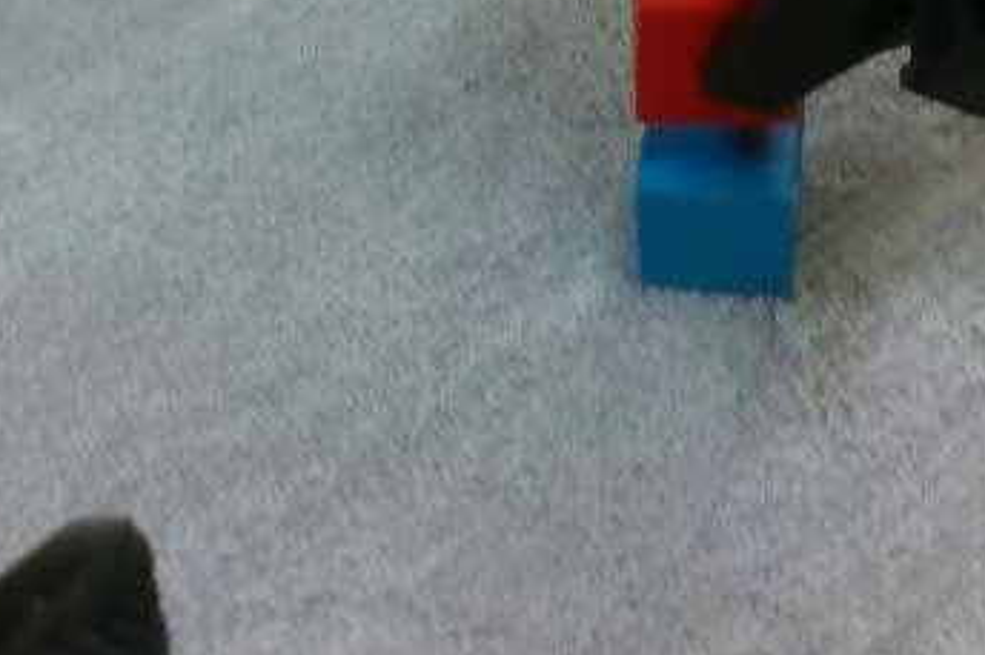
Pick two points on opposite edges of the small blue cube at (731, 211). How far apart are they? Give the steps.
Real span ~ 3.7 cm
Edge pixels: (637, 211), (797, 211)
Apparent span = 797 - 637 = 160 px
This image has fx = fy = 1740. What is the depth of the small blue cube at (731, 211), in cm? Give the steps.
Distance = focal length * real span / apparent span = 1740 * 3.7 / 160 = 40.2 cm
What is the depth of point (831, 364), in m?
0.395
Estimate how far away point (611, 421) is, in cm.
39.0
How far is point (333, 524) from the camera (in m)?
0.378
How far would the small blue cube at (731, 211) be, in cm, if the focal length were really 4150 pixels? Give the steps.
Distance = focal length * real span / apparent span = 4150 * 3.7 / 160 = 96.0 cm
